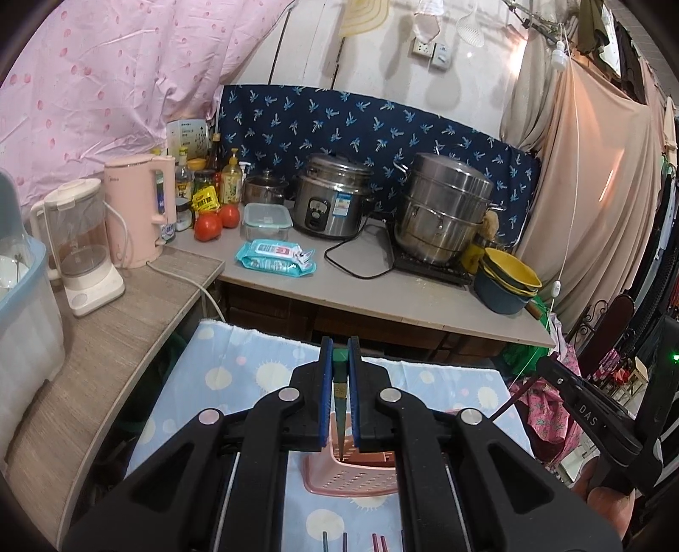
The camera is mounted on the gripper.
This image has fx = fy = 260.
How far is pixel (371, 223) from where the picture was taken (mm)? Reply in plain English. Somewhere near 1123 mm.
farther from camera: the pink holder at (349, 478) than pixel (295, 137)? Return a boolean. false
Compute the depth of pixel (234, 122) in camera coordinates. I need it in mm. Reply in plain English. It's roughly 926 mm from the lens.
Quick one: depth of pixel (326, 118) (mm)? Reply in plain English. Close to 898 mm.
What's the straight distance from pixel (420, 233) over to the pink holder at (349, 478) (mm)? Reply in plain English. I'd say 682 mm.
What's the camera depth reading for pixel (415, 339) (mm)? Reply in plain English. The camera is 800 mm from pixel (415, 339).
